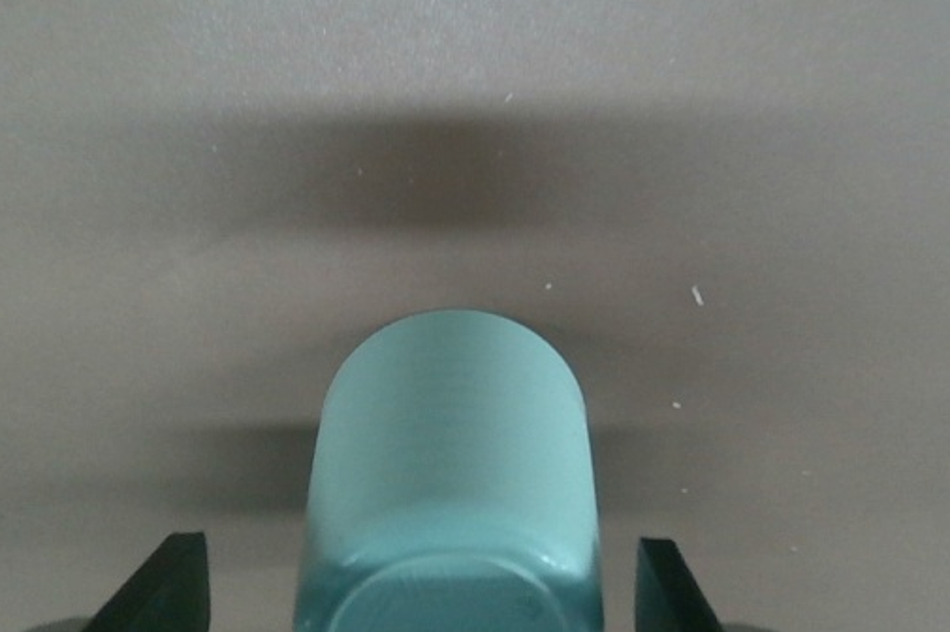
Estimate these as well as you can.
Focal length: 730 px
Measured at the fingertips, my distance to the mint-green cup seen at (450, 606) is 5 centimetres.
